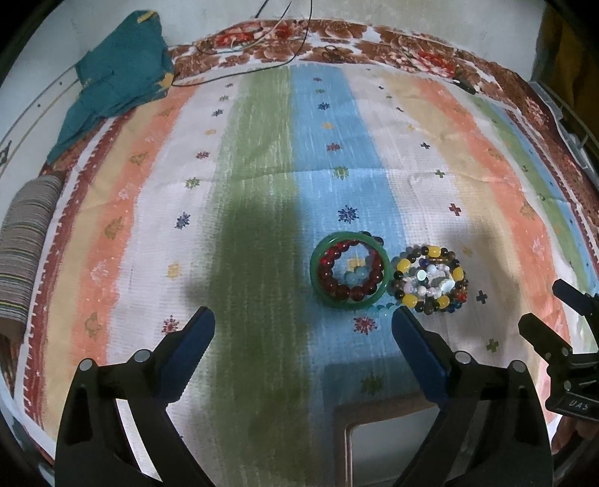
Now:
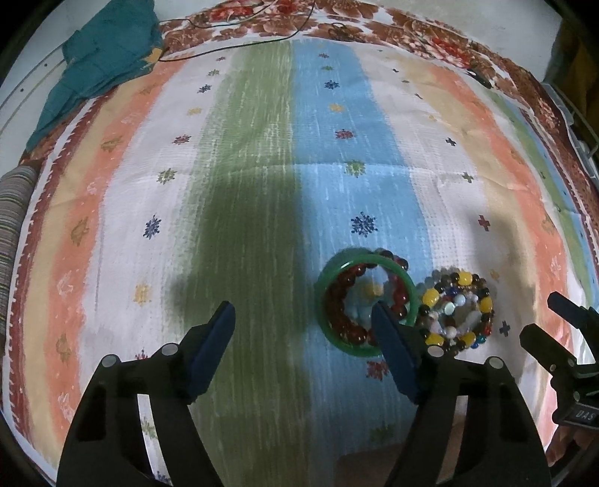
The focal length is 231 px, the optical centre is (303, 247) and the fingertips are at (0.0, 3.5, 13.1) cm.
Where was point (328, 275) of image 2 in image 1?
[320, 251]
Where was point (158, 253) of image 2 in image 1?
[188, 239]
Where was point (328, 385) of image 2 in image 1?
[322, 337]
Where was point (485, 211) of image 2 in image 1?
[456, 200]
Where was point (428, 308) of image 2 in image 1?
[401, 274]
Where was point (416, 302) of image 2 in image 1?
[390, 269]
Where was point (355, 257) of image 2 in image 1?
[340, 236]
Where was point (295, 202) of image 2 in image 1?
[294, 201]
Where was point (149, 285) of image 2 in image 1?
[180, 263]
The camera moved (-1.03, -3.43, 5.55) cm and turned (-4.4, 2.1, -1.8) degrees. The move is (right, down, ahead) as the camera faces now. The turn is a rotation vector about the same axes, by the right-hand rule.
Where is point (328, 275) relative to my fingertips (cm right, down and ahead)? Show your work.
Match in image 1: (320, 251)
Lens distortion: small
With the camera's turn undone = (320, 251) rotated by (4.4, -2.1, 1.8) degrees = (312, 234)
Disparity in y = 234 - 275 = -41 px
Pixels from centre = 234 - 247 = -13 px
Depth = (focal length * move down - pixels from centre * move ahead) / disparity = (231 * (-3.43) - (-13) * 5.55) / (-41) = (-792.33 - (-72.15)) / (-41) = -720.18 / (-41) = 17.6 cm
Right of the camera = (x - centre x) * depth / focal length = (328 - 303) * 17.6 / 231 = 1.9 cm
Down from the camera = (y - centre y) * depth / focal length = (275 - 247) * 17.6 / 231 = 2.1 cm
Offset = (right, down, depth) - fingertips = (1.9, 2.1, 17.6) - (0.0, 3.5, 13.1) = (1.9, -1.4, 4.5) cm
Between the fingers? no
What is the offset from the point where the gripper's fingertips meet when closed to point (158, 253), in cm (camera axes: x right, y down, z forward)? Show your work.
Match in image 1: (188, 239)
Lens distortion: large, but it mostly cancels out here
With the camera's turn undone = (188, 239) rotated by (4.4, -2.1, 1.8) degrees = (177, 217)
Disparity in y = 217 - 253 = -36 px
Pixels from centre = 217 - 247 = -30 px
Depth = (focal length * move down - pixels from centre * move ahead) / disparity = (231 * (-3.43) - (-30) * 5.55) / (-36) = (-792.33 - (-166.5)) / (-36) = -625.83 / (-36) = 17.4 cm
Right of the camera ~ -12.8 cm
Down from the camera ~ 0.5 cm
Offset = (right, down, depth) - fingertips = (-12.8, 0.5, 17.4) - (0.0, 3.5, 13.1) = (-12.8, -3.0, 4.3) cm
Between the fingers? no
